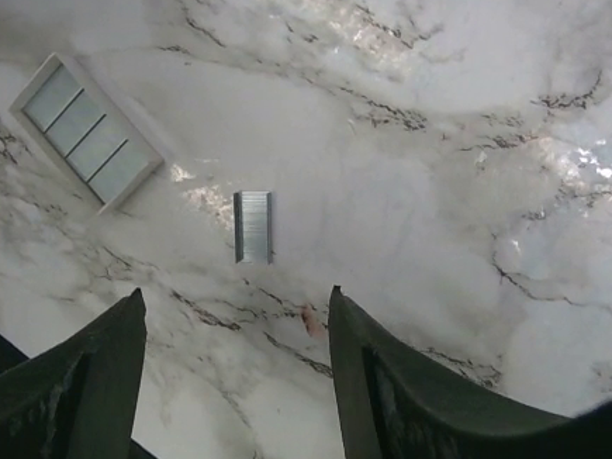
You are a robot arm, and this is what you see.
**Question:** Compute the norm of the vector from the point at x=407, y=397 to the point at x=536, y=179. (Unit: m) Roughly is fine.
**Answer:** 0.13

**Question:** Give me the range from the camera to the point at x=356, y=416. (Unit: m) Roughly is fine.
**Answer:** 0.11

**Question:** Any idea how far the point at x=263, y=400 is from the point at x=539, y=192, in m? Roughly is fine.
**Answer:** 0.13

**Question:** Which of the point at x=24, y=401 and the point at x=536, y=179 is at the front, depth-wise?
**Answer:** point at x=24, y=401

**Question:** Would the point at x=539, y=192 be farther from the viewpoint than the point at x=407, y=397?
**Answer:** yes

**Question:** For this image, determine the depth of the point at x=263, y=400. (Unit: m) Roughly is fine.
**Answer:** 0.22

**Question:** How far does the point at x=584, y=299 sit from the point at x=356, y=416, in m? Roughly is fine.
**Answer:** 0.12

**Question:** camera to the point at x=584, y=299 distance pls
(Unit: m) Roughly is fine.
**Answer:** 0.19

